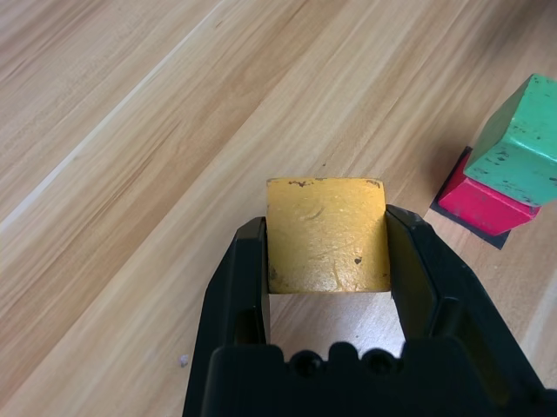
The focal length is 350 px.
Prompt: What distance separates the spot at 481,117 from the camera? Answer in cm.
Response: Roughly 24.1 centimeters.

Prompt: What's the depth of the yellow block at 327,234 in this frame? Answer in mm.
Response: 109 millimeters from the camera.

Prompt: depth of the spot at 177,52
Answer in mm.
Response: Its depth is about 270 millimeters.

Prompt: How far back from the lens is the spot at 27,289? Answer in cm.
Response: It's about 21.4 centimeters away.

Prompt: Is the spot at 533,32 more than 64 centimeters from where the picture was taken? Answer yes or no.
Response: No.

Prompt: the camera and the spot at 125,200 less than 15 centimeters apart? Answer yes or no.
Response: No.

